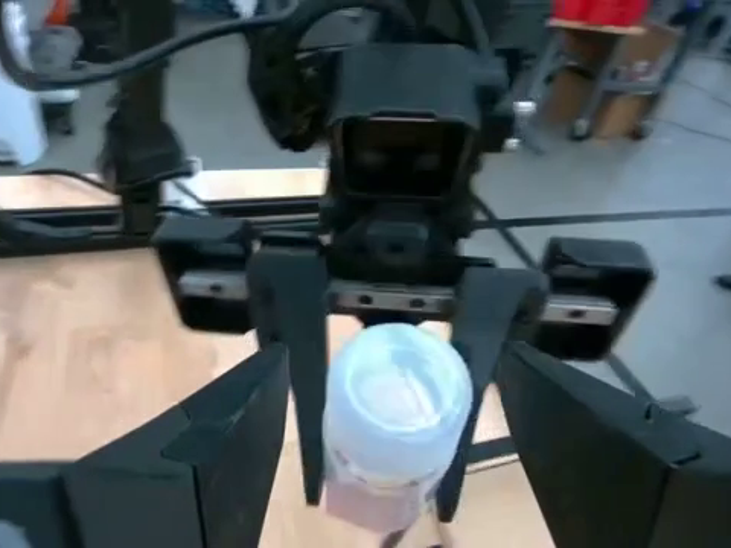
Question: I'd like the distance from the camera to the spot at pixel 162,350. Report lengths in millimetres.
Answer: That's 509 millimetres.

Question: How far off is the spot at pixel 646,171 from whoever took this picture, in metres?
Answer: Close to 3.172 metres.

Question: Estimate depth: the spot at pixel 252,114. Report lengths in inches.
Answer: About 112.5 inches from the camera.

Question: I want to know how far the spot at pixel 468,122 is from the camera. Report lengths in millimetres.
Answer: The spot at pixel 468,122 sits about 153 millimetres away.

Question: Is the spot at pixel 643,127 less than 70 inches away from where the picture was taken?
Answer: no

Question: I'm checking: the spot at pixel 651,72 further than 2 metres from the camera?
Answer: yes

